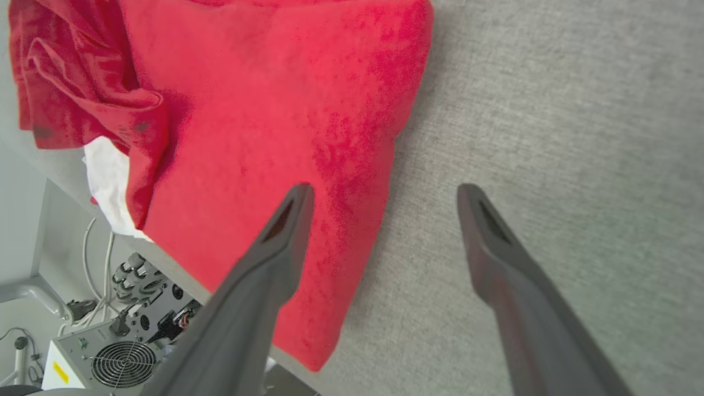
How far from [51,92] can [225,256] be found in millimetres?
113

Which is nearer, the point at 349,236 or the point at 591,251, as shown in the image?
the point at 591,251

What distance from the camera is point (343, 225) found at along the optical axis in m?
0.144

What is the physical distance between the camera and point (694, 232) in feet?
0.334

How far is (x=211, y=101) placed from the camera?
16.6 cm

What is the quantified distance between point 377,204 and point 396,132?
3.0cm

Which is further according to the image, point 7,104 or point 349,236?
point 7,104

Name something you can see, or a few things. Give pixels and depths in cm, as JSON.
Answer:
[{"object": "garment", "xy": [263, 104], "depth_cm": 14.9}]

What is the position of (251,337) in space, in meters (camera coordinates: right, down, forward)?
(-0.019, 0.026, 0.071)

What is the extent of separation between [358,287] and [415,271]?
3.0 centimetres

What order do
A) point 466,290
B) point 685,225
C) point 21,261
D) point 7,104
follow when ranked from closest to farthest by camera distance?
point 685,225, point 466,290, point 7,104, point 21,261

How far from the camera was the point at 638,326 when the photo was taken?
114 millimetres

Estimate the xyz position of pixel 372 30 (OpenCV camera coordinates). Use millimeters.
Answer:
(7, -57, 119)

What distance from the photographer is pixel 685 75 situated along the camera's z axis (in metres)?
0.097

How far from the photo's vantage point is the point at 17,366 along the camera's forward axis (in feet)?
3.281

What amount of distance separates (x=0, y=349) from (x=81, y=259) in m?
0.466

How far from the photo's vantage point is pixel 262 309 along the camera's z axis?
0.076 metres

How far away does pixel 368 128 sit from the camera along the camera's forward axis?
0.426 ft
